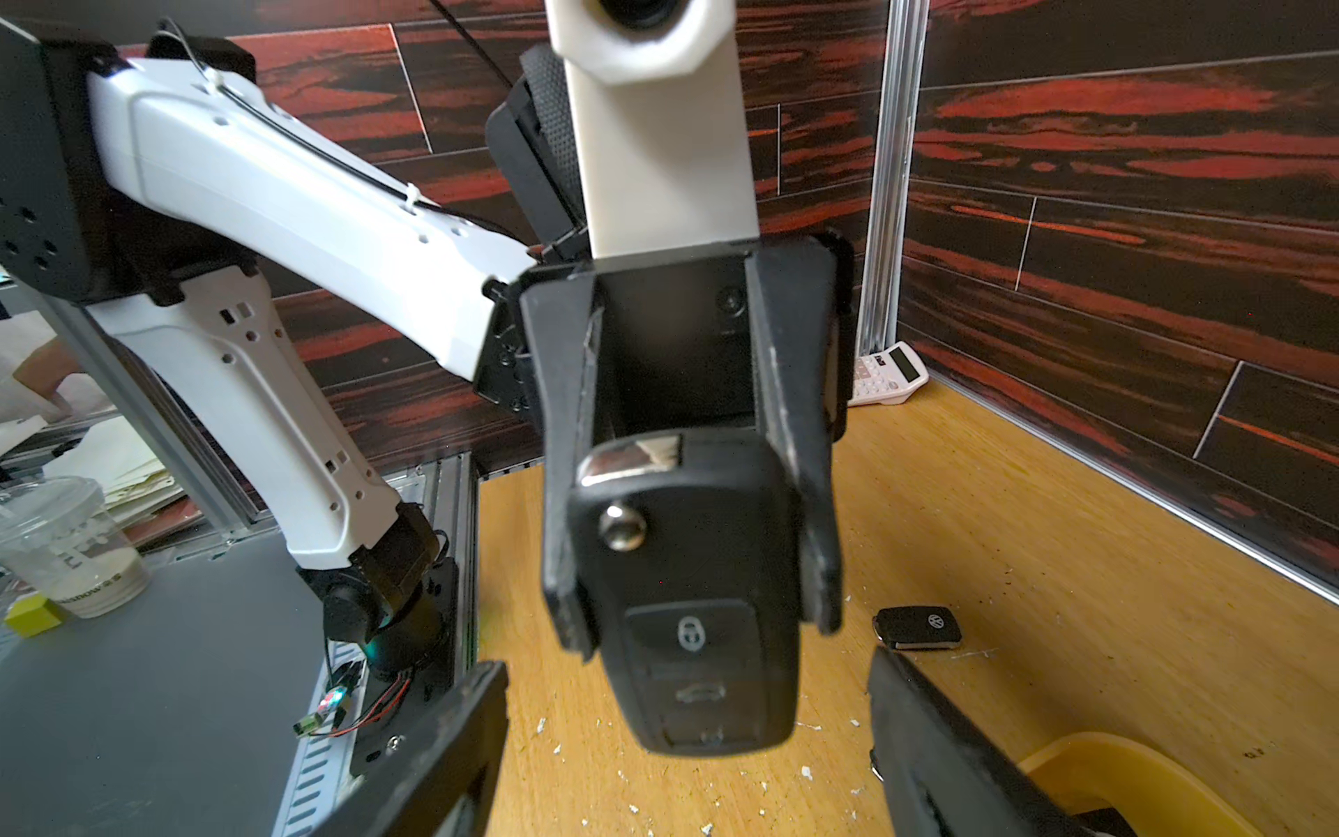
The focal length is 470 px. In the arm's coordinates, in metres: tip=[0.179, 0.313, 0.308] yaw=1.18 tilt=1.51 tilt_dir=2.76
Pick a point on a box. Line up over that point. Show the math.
Box: pixel (1130, 767)
Where the gripper would land: (680, 681)
Offset right in the image ≈ 0.250 m
Offset up in the image ≈ 0.089 m (measured parallel to the ground, though from here the point appears below the landing spot)
Image right, in the arm's axes = (cos(yaw), sin(yaw)) = (cos(1.18), sin(1.18)) = (0.381, 0.925)
Image up, in the arm's axes = (-sin(yaw), cos(yaw)) = (-0.925, 0.381)
Move = offset right · image right + offset up · image up = 0.250 · (0.381, 0.925) + 0.089 · (-0.925, 0.381) = (0.013, 0.265) m
New position = tip + move = (0.179, 0.313) + (0.013, 0.265) = (0.192, 0.578) m
Distance to move = √(0.013² + 0.265²) = 0.265 m
Lined up before moving (within 0.02 m)? 0.265 ≥ 0.02, so no
